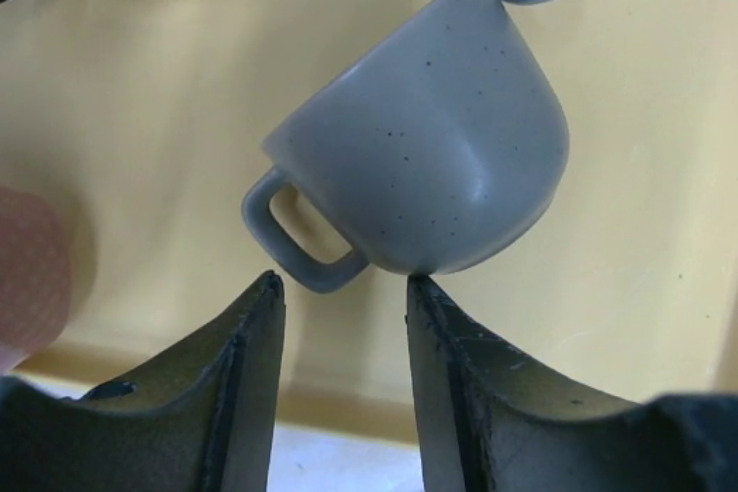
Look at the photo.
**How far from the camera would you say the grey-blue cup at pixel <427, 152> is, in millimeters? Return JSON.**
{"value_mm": 111}

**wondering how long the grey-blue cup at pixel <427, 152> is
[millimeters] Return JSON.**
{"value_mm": 82}

